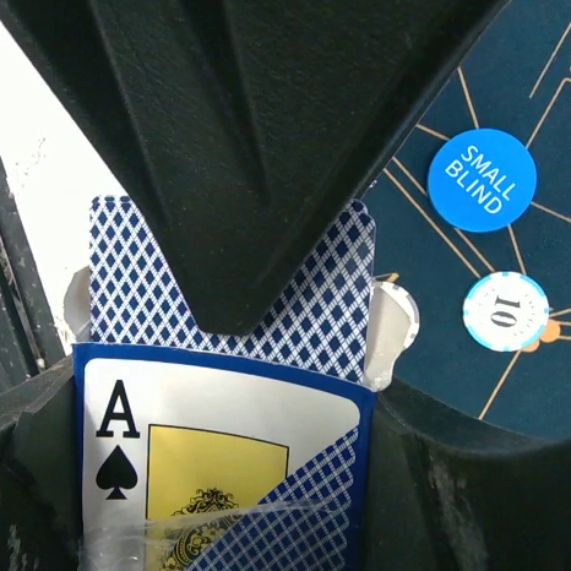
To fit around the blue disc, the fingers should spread five centimetres.
